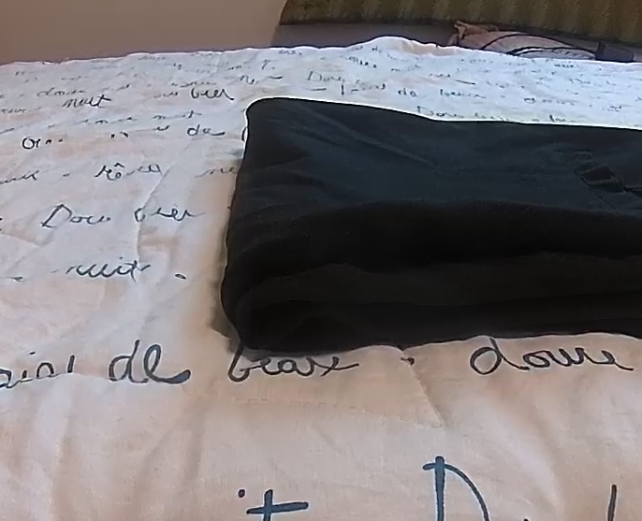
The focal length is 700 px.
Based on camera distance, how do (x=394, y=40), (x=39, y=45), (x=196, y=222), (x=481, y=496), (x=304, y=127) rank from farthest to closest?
(x=39, y=45) > (x=394, y=40) > (x=304, y=127) > (x=196, y=222) > (x=481, y=496)

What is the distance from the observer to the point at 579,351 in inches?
8.02

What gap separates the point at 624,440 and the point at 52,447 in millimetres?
149

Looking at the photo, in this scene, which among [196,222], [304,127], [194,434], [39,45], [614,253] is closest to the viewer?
[194,434]

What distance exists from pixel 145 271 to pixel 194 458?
0.109m

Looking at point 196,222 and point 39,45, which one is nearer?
point 196,222

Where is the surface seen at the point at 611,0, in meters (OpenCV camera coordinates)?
(0.682, -0.658, 1.508)

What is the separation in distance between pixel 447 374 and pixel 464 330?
2.3 cm

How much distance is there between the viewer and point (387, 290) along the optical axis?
0.685ft

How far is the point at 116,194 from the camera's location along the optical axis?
0.343 meters

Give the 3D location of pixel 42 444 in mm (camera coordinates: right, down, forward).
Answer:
(-72, 45, 164)

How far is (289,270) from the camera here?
212mm

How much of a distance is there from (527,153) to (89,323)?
232 mm

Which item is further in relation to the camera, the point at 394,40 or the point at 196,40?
the point at 196,40

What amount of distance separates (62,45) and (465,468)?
1.683m

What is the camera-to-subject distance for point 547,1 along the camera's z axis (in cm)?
151.4

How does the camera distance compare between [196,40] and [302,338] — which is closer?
[302,338]

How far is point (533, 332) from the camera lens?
21.4 centimetres

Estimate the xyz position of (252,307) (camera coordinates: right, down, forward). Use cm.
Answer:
(-2.1, 1.4, 20.9)

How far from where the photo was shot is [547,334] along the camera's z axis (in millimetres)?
212

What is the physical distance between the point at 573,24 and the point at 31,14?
129.3 centimetres

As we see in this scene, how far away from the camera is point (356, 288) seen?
0.683 ft

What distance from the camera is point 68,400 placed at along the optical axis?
18.1 cm
